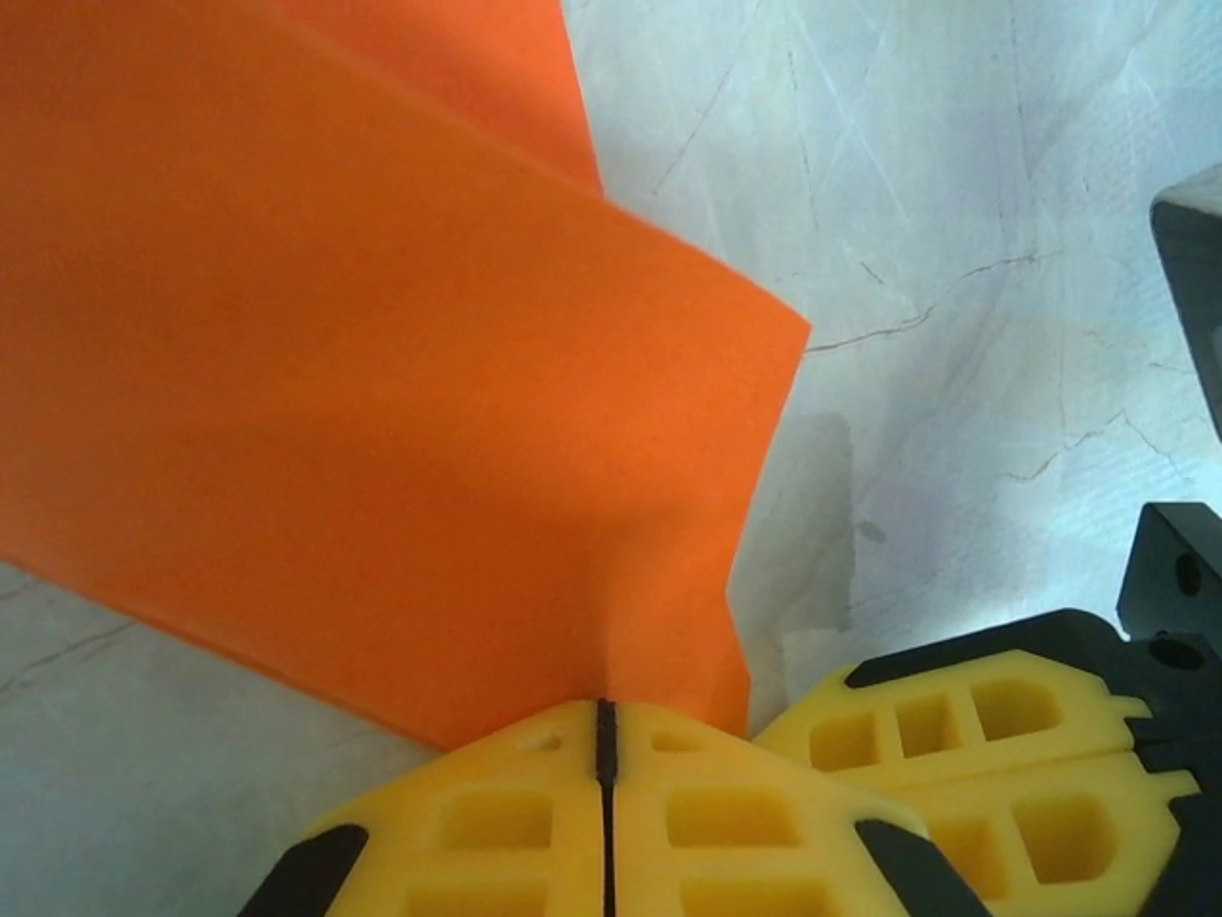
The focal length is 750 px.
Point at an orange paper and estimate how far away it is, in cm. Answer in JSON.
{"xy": [371, 409], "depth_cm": 6.3}
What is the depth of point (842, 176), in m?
0.100
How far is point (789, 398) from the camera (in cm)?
10.5
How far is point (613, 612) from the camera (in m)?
0.087
